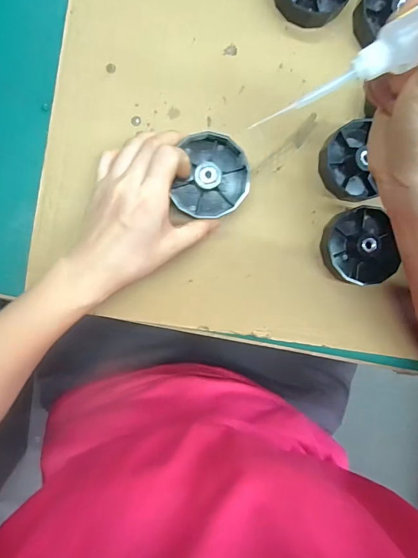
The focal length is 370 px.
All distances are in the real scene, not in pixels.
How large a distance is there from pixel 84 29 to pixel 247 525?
1.255 feet

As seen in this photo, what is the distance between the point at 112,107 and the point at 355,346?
308 mm

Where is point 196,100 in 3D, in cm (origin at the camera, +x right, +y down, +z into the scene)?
(-1.2, -15.7, 31.6)

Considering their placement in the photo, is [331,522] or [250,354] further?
[250,354]

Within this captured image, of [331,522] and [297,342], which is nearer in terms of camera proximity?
[331,522]

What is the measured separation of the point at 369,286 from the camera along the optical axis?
0.346 m

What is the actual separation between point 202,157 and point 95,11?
0.154m

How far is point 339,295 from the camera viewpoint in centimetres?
34.5

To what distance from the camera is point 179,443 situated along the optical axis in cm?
27.5

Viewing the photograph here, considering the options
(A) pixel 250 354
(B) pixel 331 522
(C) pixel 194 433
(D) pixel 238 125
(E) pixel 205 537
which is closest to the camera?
(E) pixel 205 537

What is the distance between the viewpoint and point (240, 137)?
323 millimetres

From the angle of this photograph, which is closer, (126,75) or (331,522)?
(331,522)

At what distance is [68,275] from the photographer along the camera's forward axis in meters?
0.269

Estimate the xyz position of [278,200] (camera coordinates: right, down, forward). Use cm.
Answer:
(6.2, -7.1, 33.0)

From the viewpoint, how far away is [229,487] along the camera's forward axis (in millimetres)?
236

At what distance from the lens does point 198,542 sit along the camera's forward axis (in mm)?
202

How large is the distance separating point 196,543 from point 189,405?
6.74 inches

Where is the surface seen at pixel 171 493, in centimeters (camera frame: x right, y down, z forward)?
(-2.3, 13.1, 23.1)

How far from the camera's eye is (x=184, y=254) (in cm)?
32.2

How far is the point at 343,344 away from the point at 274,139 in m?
0.199

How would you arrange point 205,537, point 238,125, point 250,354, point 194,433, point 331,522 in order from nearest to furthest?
point 205,537
point 331,522
point 194,433
point 238,125
point 250,354

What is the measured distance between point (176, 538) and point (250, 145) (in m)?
0.292

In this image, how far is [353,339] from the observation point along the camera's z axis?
35.1 centimetres
